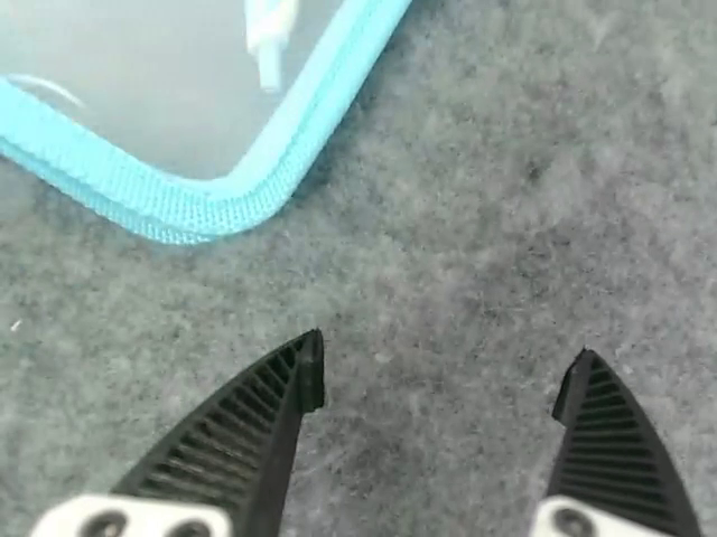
Range to the surface at (439, 403)? Use millimeters. A rough figure will do. From where the picture was taken, the surface at (439, 403) is about 140 millimetres away.
Estimate the camera's range to the surface at (443, 267). Use millimeters. A rough figure will do. The surface at (443, 267) sits 143 millimetres from the camera.
What depth does the camera see the surface at (698, 245) at? Use millimeters. A rough figure will do. The surface at (698, 245) is at a depth of 155 millimetres.
Is the surface at (501, 459) less than 300 millimetres away from where the picture was taken? Answer yes or no. yes
Can you see whether the surface at (632, 301) or the surface at (233, 191) is farther from the camera? Of the surface at (632, 301) and the surface at (233, 191), the more distant from the viewpoint is the surface at (632, 301).
Estimate how far from the lens the surface at (388, 229) is. Use millimeters. A rough figure will do. Measured from the camera, the surface at (388, 229) is 141 millimetres away.
